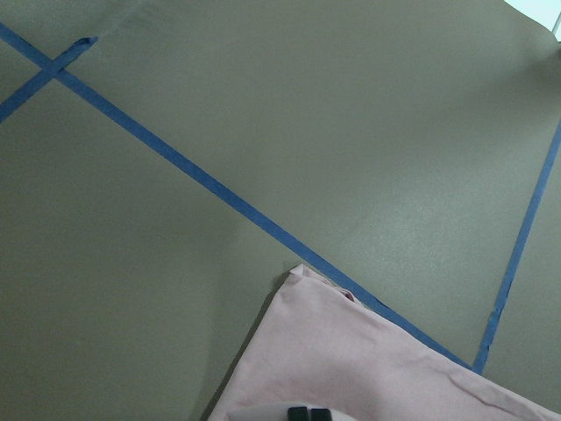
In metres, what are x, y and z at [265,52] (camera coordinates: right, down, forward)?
(-0.014, -0.141, 0.358)

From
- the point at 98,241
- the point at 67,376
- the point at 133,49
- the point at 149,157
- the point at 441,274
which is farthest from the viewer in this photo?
the point at 441,274

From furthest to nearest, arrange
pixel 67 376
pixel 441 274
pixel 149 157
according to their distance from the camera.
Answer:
1. pixel 441 274
2. pixel 149 157
3. pixel 67 376

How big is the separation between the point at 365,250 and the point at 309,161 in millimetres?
85

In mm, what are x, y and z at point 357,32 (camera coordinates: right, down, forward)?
(74, -175, 395)

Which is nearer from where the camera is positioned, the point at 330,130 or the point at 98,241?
the point at 98,241

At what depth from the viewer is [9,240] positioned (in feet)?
0.852

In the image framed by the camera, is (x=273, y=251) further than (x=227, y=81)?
No

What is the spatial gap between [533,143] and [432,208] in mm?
156

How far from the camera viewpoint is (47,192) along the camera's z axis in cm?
27.4

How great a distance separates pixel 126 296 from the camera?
26.9 centimetres

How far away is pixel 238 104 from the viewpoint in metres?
0.335

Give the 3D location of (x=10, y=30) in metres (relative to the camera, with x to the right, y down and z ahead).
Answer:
(-0.200, -0.135, 0.299)

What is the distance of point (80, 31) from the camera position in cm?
31.4

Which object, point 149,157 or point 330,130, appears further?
point 330,130

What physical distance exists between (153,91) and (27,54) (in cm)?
9.2

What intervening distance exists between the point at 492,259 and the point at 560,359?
103mm

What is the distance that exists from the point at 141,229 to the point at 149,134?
0.241 ft

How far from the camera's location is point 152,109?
1.026 ft

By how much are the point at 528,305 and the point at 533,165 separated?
144 mm

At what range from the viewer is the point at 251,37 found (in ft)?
1.174

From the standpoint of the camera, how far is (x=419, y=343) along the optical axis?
0.319 m

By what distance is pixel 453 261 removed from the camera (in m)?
0.351
